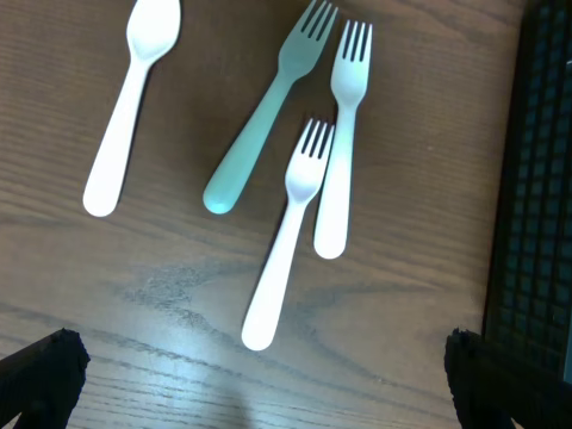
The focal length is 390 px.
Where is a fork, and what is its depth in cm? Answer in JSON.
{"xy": [308, 165], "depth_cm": 26.6}
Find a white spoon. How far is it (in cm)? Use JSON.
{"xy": [154, 25], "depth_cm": 25.7}
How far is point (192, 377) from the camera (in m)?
0.266
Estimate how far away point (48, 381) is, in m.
0.082
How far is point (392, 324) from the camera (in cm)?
27.6
